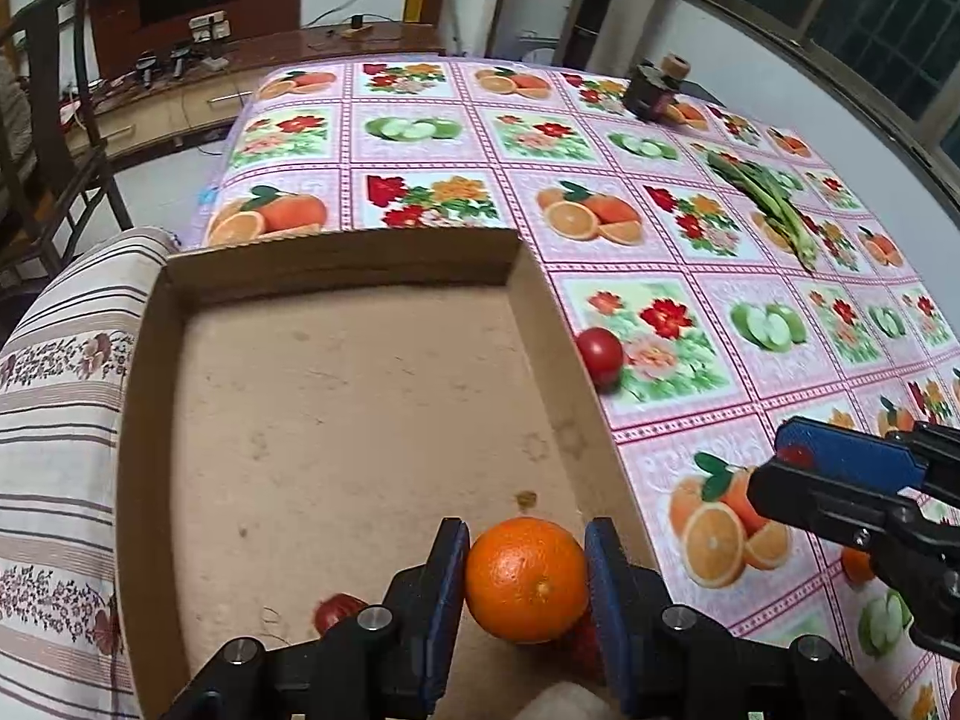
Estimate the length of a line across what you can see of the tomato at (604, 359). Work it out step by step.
Actual span ≈ 3.5 cm
Endpoints: (591, 328), (616, 385)
Apparent span = √((616 - 591)² + (385 - 328)²) = 62 px
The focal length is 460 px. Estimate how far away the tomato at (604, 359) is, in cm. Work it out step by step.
Depth = focal length · actual span / apparent span = 460 · 3.5 / 62 = 26.0 cm
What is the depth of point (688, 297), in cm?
31.8
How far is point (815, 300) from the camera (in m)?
0.37
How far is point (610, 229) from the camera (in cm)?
33.3
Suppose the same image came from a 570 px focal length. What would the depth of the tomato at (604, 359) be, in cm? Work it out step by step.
Depth = focal length · actual span / apparent span = 570 · 3.5 / 62 = 32.2 cm
